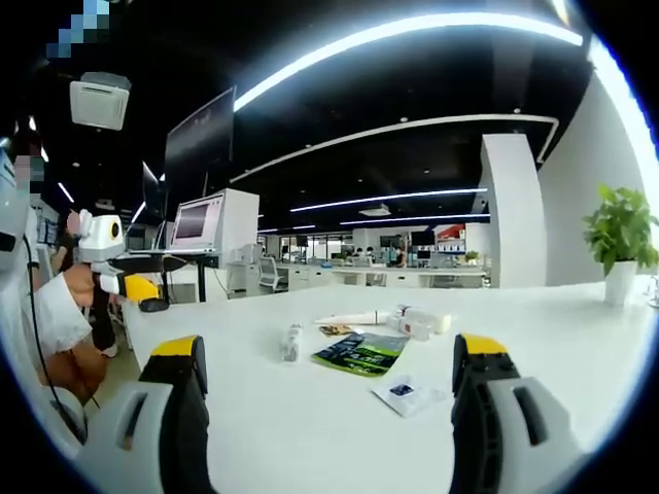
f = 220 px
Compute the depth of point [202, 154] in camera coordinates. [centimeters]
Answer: 77.3
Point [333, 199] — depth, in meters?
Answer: 5.059
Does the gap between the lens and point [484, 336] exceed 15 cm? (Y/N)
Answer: Y
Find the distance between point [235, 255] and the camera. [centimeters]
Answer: 458.2
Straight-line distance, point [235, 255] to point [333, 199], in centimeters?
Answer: 262.3
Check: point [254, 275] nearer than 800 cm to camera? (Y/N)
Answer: Y
